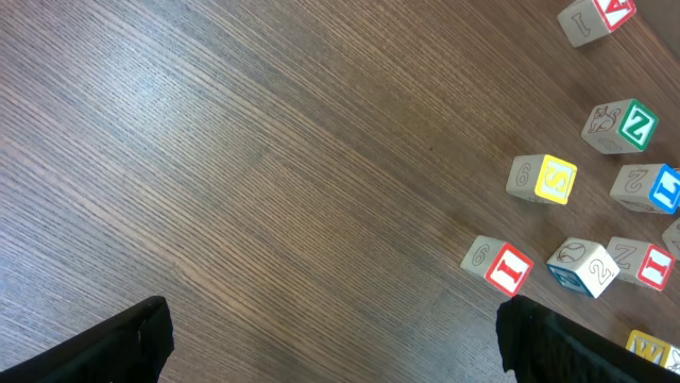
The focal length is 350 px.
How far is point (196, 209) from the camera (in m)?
0.220
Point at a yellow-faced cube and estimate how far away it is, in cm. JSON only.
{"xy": [542, 177], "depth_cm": 24.0}
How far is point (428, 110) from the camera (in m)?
0.252
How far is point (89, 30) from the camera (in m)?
0.203
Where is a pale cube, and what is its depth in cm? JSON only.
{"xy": [581, 265], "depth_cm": 25.3}
